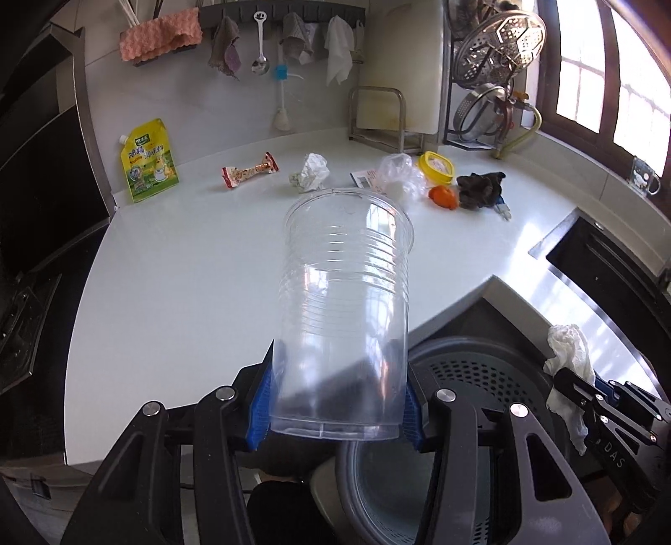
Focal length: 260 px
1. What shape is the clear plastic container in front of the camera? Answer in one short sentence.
It is roughly cylindrical, like a tall cup.
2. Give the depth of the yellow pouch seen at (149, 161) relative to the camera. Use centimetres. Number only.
43.2
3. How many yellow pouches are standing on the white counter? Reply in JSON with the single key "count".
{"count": 1}
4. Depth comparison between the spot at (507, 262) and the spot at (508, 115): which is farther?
spot at (508, 115)
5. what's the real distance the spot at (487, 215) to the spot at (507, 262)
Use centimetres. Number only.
12.2
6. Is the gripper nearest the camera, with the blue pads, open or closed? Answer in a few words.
Open, around a clear container
